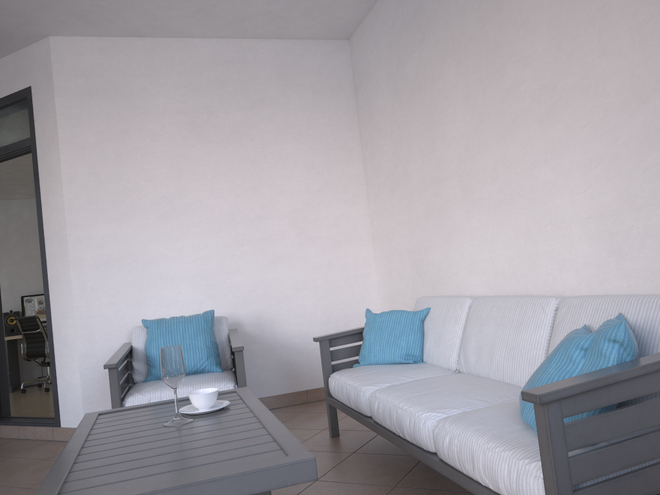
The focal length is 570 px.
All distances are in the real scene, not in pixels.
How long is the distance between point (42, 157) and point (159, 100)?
0.94 meters

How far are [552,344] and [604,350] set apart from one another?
0.65m

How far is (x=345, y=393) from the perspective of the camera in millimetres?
3031

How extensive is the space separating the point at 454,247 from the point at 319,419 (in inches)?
58.7

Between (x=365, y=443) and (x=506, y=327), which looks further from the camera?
(x=365, y=443)

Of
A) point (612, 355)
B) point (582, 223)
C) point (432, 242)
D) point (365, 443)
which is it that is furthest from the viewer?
point (432, 242)

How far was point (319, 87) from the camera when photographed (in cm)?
468

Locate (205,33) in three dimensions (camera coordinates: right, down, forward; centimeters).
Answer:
(-95, -163, 435)

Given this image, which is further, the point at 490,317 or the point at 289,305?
the point at 289,305

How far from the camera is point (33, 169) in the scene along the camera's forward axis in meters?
4.21

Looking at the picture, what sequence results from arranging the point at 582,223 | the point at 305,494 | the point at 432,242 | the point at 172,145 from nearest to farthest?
1. the point at 582,223
2. the point at 305,494
3. the point at 432,242
4. the point at 172,145

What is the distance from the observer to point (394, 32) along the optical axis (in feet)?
12.9

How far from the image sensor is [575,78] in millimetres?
2350

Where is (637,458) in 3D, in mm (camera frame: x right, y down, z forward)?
(808, 554, 1501)

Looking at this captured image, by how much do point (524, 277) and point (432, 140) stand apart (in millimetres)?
1153

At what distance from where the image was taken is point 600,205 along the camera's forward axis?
2.28 metres

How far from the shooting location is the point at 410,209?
395 centimetres

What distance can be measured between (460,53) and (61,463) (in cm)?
272

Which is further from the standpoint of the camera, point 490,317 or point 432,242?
point 432,242

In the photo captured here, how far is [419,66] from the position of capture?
11.9 ft

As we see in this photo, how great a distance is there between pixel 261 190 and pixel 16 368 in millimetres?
5620

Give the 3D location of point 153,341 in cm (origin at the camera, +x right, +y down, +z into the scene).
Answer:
(-115, 62, 374)

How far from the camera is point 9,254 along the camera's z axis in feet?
27.1
